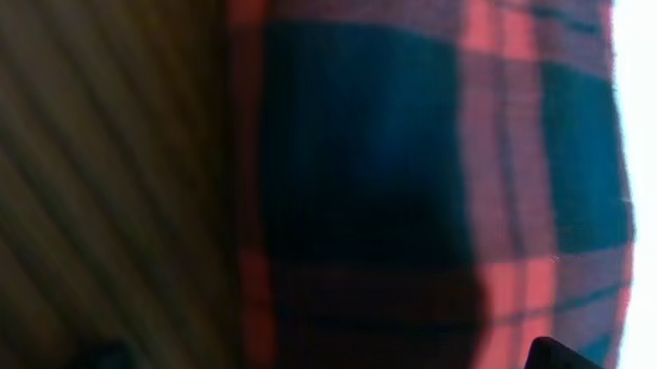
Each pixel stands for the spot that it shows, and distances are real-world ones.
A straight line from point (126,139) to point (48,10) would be 1 inch long.
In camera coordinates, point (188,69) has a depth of 4 inches.
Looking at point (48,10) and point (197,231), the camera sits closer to point (48,10).
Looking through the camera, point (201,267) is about 5 inches away.
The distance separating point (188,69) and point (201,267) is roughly 2 inches.
